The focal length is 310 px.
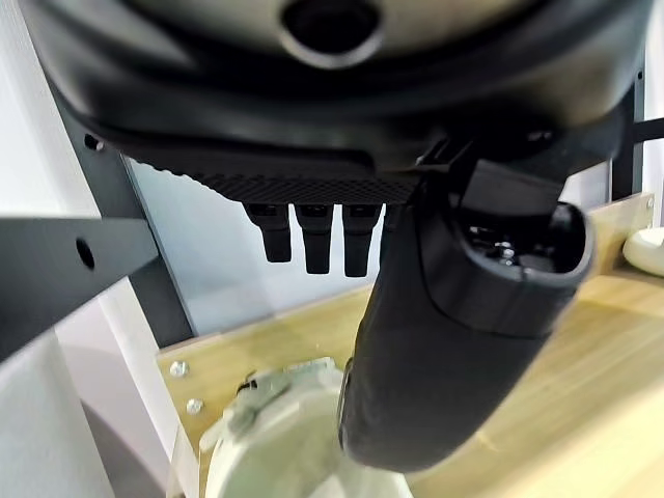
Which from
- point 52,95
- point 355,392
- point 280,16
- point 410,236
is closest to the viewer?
point 280,16

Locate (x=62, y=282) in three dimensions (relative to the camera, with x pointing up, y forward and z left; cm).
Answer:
(-0.5, 7.8, 7.0)

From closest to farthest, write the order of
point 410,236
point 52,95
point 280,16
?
1. point 280,16
2. point 410,236
3. point 52,95

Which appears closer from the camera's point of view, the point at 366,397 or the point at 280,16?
the point at 280,16

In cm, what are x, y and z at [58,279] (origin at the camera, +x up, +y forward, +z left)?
(-0.4, 7.6, 7.0)

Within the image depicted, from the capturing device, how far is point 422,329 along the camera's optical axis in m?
0.062

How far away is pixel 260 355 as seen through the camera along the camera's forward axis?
247 mm

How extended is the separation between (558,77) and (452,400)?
0.206ft

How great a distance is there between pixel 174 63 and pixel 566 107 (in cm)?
5.8

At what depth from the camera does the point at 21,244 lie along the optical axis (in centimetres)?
6.6

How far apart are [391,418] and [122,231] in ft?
0.378

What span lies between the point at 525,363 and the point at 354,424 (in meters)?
0.050

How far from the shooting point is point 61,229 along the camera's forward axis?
8.1 centimetres

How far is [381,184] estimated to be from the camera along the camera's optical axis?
0.068 meters

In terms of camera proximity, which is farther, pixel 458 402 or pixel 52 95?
pixel 52 95

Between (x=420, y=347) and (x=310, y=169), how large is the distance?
0.042m

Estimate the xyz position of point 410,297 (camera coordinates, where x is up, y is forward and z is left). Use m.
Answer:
(-0.007, 0.061, -0.013)

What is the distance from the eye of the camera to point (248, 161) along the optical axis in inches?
2.37

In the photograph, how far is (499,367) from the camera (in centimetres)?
6.2

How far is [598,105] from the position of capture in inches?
1.90

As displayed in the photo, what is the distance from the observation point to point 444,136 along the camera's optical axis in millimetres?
51

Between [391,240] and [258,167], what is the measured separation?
0.102 feet

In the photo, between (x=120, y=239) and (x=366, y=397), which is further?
(x=120, y=239)
